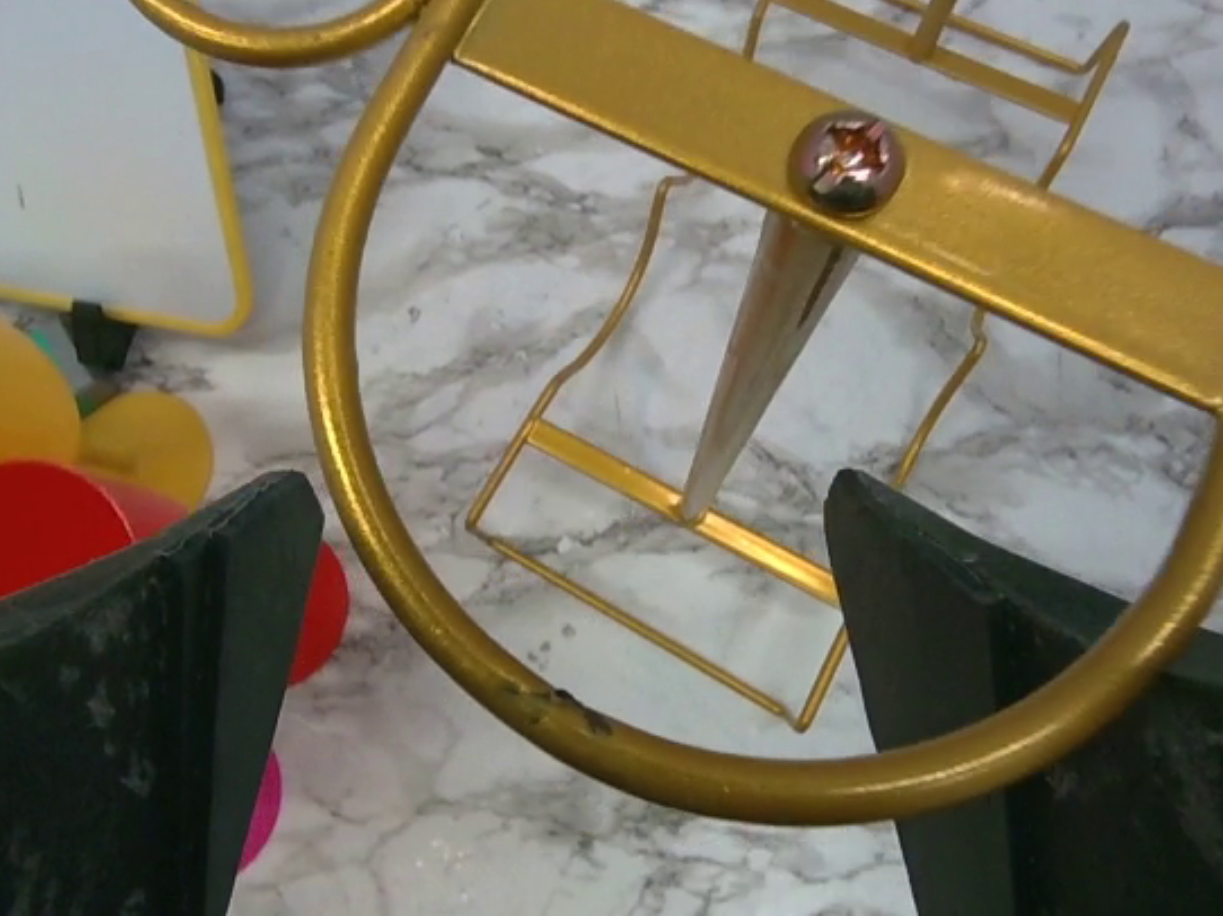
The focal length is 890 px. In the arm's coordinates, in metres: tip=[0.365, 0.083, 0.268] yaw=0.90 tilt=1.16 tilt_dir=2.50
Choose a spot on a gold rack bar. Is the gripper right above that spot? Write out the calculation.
Gold rack bar: pixel (1081, 278)
Going straight down, the gripper lands at: (633, 590)
Error right in the picture ≈ 0.059 m
Error up in the picture ≈ 0.010 m
Picture right, in the arm's axes = (cos(yaw), sin(yaw)) = (cos(0.90), sin(0.90)) = (0.622, 0.783)
Picture up, in the arm's axes = (-sin(yaw), cos(yaw)) = (-0.783, 0.622)
Move = error right × picture right + error up × picture up = 0.059 × (0.622, 0.783) + 0.010 × (-0.783, 0.622) = (0.029, 0.052) m
Target = tip + move = (0.365, 0.083) + (0.029, 0.052) = (0.394, 0.135) m
Length of the move = √(0.029² + 0.052²) = 0.060 m
Lined up (within 0.02 m)? 0.060 ≥ 0.02, so no
